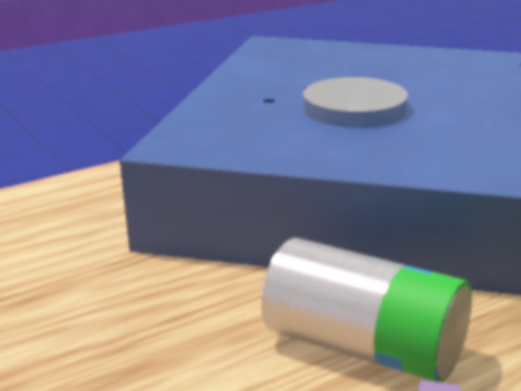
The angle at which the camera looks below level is 25 deg.
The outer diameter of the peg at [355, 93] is 4.5 cm.
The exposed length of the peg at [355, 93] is 0.7 cm.
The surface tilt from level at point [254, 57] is 0 deg.
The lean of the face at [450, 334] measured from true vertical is 0 deg.
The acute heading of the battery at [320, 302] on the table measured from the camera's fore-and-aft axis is 58 deg.
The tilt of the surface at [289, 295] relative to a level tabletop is 66 deg.
